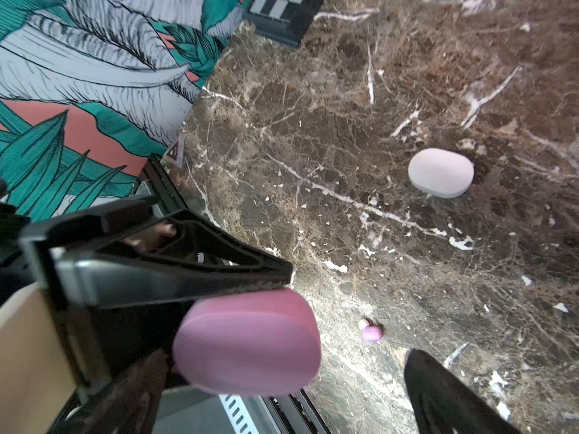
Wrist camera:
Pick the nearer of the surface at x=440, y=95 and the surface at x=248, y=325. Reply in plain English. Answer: The surface at x=248, y=325.
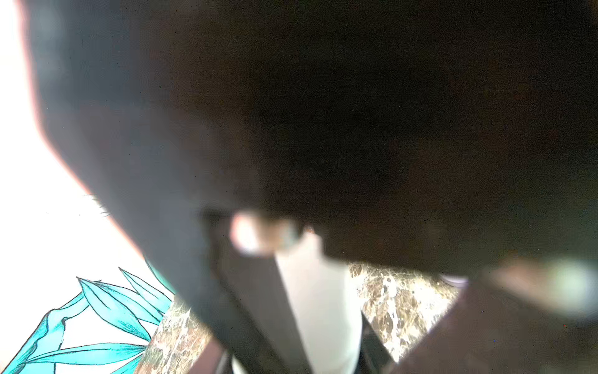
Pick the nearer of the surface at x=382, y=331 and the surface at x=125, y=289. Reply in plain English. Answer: The surface at x=382, y=331.
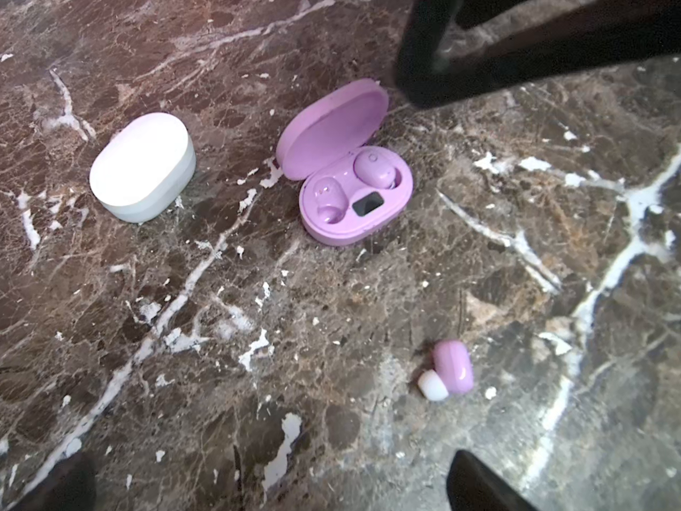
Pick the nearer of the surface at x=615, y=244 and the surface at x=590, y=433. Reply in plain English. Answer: The surface at x=590, y=433.
